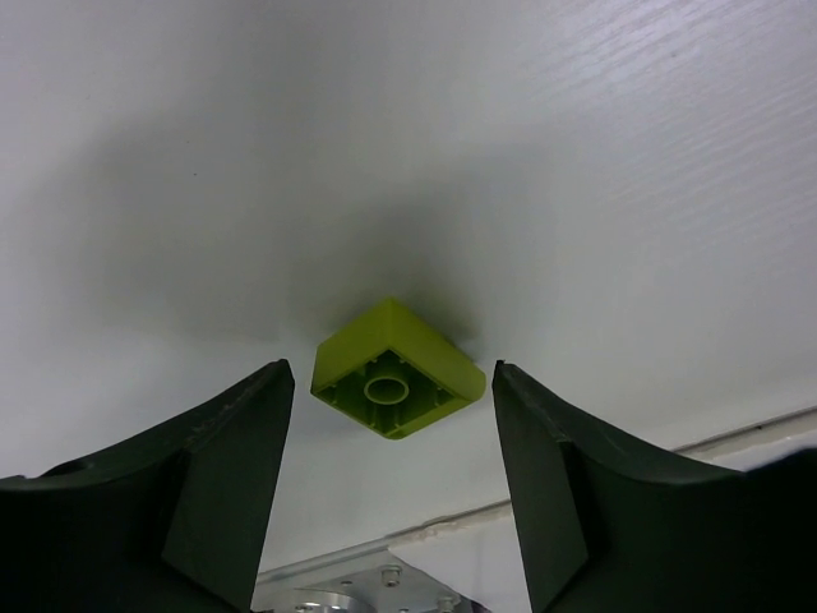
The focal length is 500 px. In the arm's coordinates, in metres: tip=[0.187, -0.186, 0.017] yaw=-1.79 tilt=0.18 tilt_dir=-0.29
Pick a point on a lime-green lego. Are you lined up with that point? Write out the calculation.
Lime-green lego: pixel (396, 370)
Spot straight below the gripper: (390, 369)
Offset right in the image ≈ 0.002 m
Offset up in the image ≈ 0.002 m
Image right, in the arm's axes = (cos(yaw), sin(yaw)) = (cos(-1.79), sin(-1.79)) = (-0.217, -0.976)
Image up, in the arm's axes = (-sin(yaw), cos(yaw)) = (0.976, -0.217)
Move = offset right * image right + offset up * image up = 0.002 * (-0.217, -0.976) + 0.002 * (0.976, -0.217) = (0.002, -0.002) m
Target = tip + move = (0.187, -0.186) + (0.002, -0.002) = (0.189, -0.188) m
Length of the move = sqrt(0.002^2 + (-0.002)^2) = 0.003 m
Lined up (within 0.02 m)? 0.003 < 0.02, so yes
